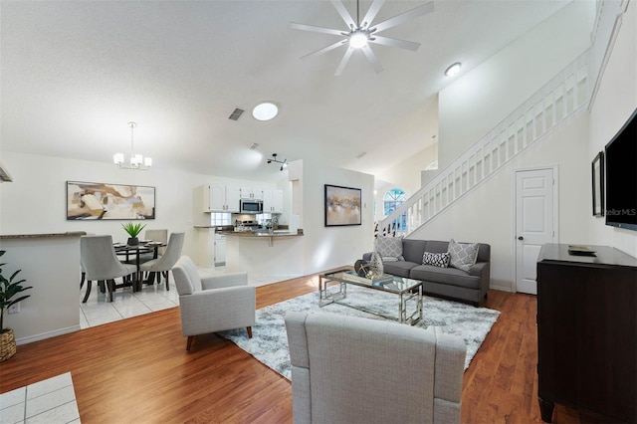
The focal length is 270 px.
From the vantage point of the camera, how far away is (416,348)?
3.36 feet

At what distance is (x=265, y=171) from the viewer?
7.60 meters

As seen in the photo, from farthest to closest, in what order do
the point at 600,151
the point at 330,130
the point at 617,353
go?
1. the point at 330,130
2. the point at 600,151
3. the point at 617,353

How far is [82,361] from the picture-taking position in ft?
7.91

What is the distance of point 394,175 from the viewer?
9.73m

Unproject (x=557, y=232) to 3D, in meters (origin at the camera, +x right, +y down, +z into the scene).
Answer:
(3.63, 0.31, 4.06)

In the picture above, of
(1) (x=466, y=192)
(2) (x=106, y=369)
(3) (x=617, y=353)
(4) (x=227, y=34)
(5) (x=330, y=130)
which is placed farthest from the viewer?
(5) (x=330, y=130)

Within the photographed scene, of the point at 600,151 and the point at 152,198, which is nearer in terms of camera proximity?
the point at 600,151

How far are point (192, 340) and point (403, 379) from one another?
2282 mm

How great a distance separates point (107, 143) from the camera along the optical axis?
4980mm

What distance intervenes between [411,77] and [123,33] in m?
4.52

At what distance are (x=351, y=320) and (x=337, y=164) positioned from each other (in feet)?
22.0

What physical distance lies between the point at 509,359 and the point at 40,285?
4737 millimetres

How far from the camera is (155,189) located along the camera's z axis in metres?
6.34

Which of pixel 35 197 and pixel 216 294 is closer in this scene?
pixel 216 294

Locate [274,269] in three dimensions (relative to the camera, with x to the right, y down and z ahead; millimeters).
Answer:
(-923, 1192, 5574)

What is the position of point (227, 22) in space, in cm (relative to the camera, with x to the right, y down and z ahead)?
(-108, -226, 318)

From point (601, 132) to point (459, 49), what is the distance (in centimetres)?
284

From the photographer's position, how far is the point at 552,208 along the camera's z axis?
13.5ft

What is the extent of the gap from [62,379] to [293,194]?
4.41 metres

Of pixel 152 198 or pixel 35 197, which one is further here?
pixel 152 198

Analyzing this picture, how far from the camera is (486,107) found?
17.8 feet

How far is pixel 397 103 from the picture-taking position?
576 cm
